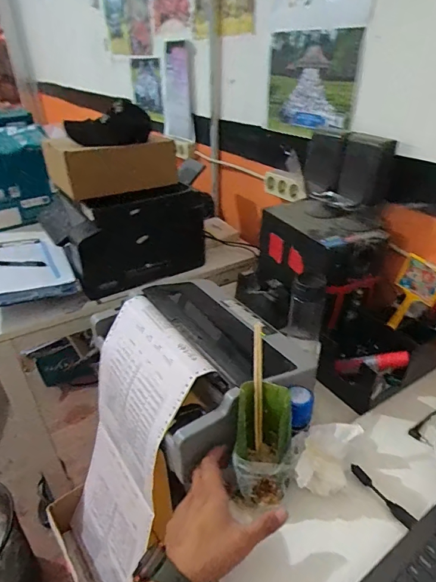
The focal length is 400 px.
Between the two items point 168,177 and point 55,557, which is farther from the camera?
point 55,557

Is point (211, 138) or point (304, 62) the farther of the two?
point (211, 138)

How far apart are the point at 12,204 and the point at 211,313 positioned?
0.97 meters

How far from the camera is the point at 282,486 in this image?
20.27 inches

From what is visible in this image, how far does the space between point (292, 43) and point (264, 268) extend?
49.2 centimetres

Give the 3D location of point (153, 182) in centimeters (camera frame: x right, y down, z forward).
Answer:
(-16.1, -26.9, 99.1)

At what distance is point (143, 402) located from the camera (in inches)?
23.84

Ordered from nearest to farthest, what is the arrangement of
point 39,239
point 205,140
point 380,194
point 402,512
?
1. point 402,512
2. point 380,194
3. point 39,239
4. point 205,140

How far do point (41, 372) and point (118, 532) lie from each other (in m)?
1.12

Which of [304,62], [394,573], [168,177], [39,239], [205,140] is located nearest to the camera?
[394,573]

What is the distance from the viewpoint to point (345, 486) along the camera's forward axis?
0.54 meters

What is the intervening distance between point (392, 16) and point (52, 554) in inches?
63.65

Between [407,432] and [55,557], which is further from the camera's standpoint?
[55,557]

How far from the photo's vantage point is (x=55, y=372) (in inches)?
68.50

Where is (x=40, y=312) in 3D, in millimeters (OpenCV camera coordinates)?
(-419, 51, 927)

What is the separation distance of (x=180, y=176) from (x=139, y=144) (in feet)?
0.55

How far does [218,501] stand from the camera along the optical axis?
1.515 ft

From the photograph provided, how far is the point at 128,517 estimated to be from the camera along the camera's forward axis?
0.68 meters

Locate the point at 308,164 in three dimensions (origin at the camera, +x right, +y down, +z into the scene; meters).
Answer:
(0.186, -0.261, 0.829)

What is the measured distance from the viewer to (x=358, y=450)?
1.914 ft

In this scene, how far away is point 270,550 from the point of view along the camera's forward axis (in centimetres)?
48.0

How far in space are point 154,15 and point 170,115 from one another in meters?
0.29

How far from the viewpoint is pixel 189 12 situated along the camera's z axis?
1.14m
